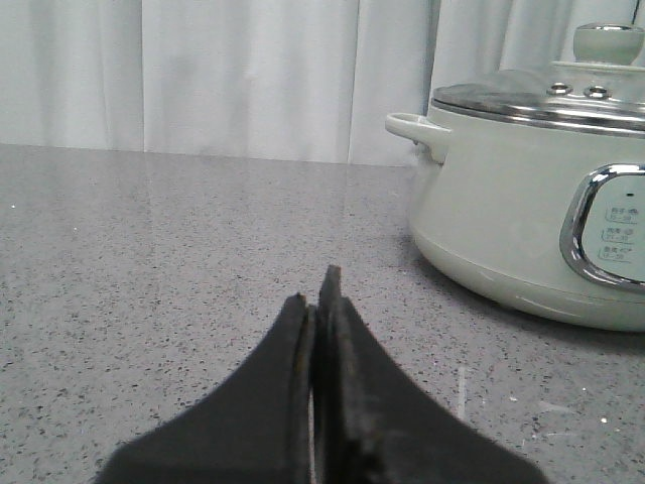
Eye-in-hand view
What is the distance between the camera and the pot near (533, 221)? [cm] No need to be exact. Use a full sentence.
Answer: Measured from the camera, the pot near (533, 221) is 30 centimeters away.
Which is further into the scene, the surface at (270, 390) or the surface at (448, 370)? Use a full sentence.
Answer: Out of the surface at (270, 390) and the surface at (448, 370), the one further from the camera is the surface at (448, 370).
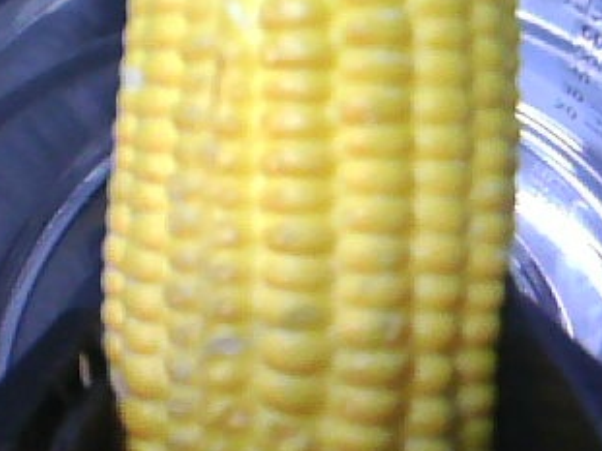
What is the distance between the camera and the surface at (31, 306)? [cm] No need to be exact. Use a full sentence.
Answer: Measured from the camera, the surface at (31, 306) is 26 centimeters away.
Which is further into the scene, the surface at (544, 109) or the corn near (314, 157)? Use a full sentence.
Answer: Out of the surface at (544, 109) and the corn near (314, 157), the one further from the camera is the surface at (544, 109).
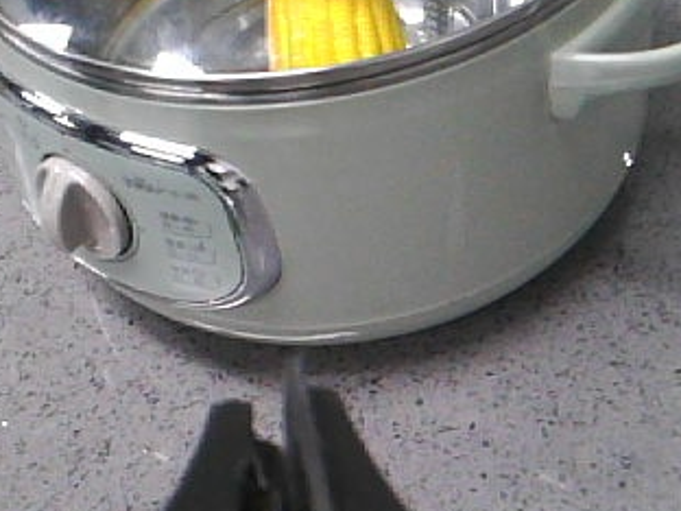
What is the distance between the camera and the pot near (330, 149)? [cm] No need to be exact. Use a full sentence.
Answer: Measured from the camera, the pot near (330, 149) is 31 centimeters away.
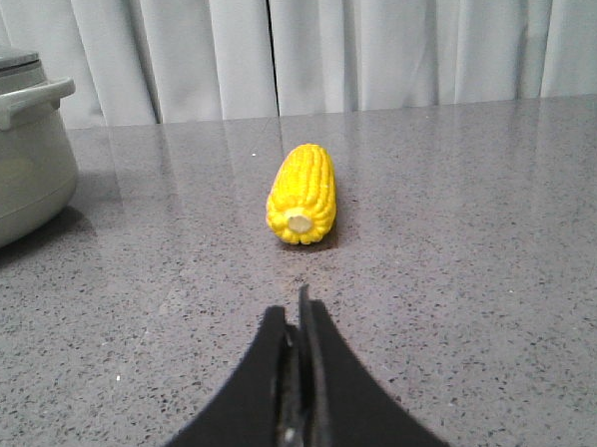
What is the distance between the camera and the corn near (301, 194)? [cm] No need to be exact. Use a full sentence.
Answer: Measured from the camera, the corn near (301, 194) is 35 centimeters away.
